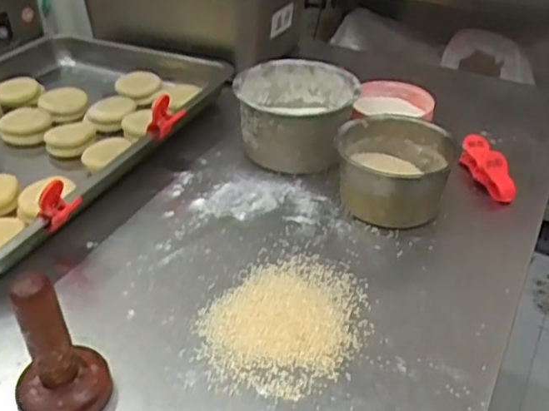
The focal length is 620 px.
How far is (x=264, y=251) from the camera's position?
638 millimetres

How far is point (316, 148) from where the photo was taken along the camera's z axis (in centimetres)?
73.7

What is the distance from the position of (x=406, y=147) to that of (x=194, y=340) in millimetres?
358

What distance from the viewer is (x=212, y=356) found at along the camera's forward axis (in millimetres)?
529

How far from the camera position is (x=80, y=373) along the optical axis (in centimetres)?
48.6

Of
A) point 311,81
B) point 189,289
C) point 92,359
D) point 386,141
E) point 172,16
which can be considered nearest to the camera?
point 92,359

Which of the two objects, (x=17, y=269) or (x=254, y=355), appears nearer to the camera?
(x=254, y=355)

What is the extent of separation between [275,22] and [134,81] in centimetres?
22.2

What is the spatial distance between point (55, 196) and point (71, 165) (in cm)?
17.5

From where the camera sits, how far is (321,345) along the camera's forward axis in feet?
1.759

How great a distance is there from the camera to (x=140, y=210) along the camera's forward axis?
69.7 centimetres

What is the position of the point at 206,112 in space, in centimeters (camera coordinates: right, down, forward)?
(-9.4, -12.8, 86.1)

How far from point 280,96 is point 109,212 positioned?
27.4 centimetres

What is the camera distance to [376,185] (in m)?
0.646

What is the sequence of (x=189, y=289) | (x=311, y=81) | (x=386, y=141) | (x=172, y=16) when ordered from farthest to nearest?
(x=172, y=16), (x=311, y=81), (x=386, y=141), (x=189, y=289)

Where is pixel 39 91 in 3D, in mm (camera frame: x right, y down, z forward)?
(-323, -158, 862)

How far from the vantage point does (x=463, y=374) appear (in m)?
0.518

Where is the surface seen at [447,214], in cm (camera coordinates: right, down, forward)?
(19.5, 1.0, 69.6)

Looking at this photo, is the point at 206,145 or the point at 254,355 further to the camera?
the point at 206,145

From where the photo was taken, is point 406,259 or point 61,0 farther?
point 61,0

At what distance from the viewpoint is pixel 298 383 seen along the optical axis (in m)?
0.505

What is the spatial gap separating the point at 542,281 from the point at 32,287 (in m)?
1.596

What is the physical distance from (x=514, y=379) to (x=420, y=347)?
1124 millimetres
